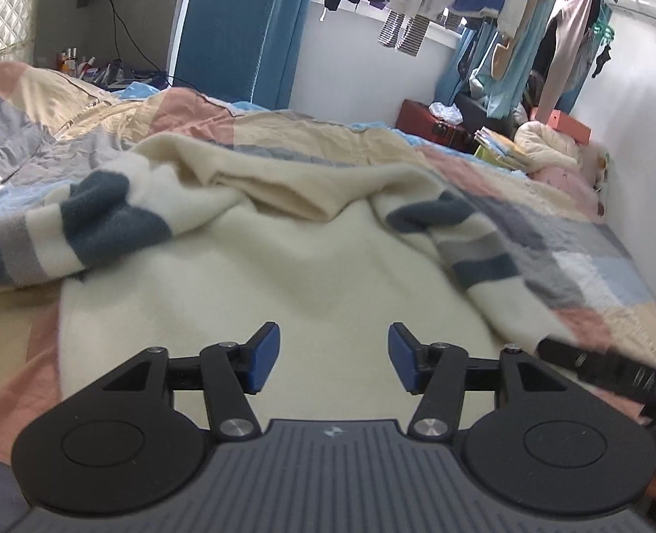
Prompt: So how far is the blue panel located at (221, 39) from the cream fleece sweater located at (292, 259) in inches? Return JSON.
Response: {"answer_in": 48.1}

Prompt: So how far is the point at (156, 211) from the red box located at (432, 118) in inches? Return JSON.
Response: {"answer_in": 77.7}

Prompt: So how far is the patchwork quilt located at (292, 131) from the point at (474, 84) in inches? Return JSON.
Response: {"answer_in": 72.1}

